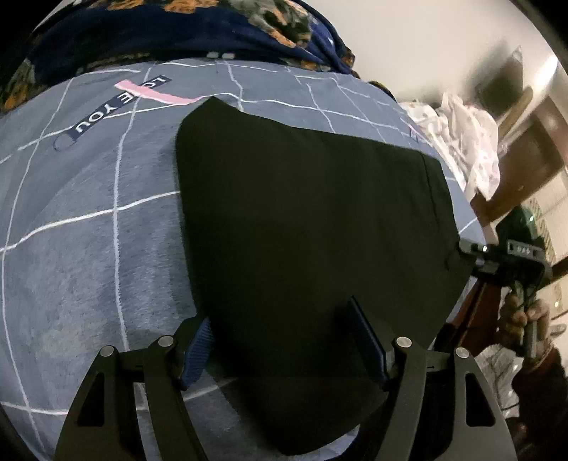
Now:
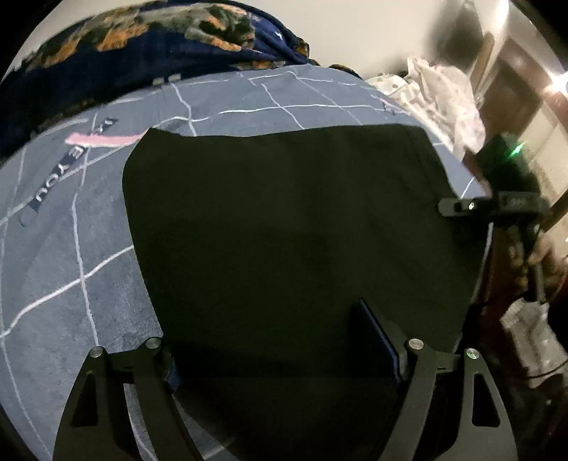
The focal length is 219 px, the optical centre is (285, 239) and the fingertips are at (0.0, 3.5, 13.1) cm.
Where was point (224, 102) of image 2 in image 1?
[271, 91]
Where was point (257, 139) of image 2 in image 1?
[301, 131]
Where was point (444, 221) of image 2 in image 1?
[442, 245]
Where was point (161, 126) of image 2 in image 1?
[218, 97]
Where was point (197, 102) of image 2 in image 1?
[248, 84]
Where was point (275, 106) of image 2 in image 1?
[314, 108]
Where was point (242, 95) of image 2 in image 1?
[287, 90]
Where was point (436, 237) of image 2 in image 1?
[430, 256]
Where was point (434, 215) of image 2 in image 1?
[433, 238]
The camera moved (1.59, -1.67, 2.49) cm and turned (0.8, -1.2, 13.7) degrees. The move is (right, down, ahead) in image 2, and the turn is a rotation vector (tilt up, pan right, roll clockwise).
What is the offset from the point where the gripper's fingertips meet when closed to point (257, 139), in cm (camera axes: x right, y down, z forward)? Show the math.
Same point in image 1: (301, 131)
Lens distortion: small
With the camera's turn undone = (301, 131) rotated by (-0.8, 1.2, -13.7) degrees = (280, 133)
Disparity in x = 280 - 257 = 23 px
Pixels from centre = 280 - 285 = -5 px
Depth = (focal length * move right - pixels from centre * move ahead) / disparity = (219 * 1.59 - (-5) * 2.49) / 23 = (348.21 - (-12.45)) / 23 = 360.66 / 23 = 15.7 cm
Right of the camera ≈ -2.1 cm
Down from the camera ≈ -7.9 cm
Offset = (right, down, depth) - fingertips = (-2.1, -7.9, 15.7) - (0.0, 3.5, 13.1) = (-2.1, -11.4, 2.6) cm
Would closing now pinch that exact spot? no
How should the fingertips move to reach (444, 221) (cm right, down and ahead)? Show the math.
Same point in image 1: (442, 245)
Lens distortion: too large to triangulate
Depth ≈ 16.8 cm
Right of the camera ≈ 15.2 cm
Down from the camera ≈ -1.8 cm
Offset = (right, down, depth) - fingertips = (15.2, -1.8, 16.8) - (0.0, 3.5, 13.1) = (15.2, -5.3, 3.7) cm
Would closing now pinch that exact spot? no
